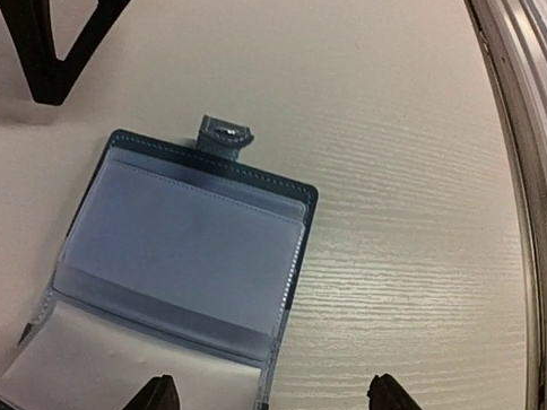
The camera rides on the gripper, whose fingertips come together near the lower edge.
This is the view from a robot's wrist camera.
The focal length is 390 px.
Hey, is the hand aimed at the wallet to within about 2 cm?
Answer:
no
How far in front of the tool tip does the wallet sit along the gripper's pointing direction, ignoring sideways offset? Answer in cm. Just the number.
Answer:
6.1
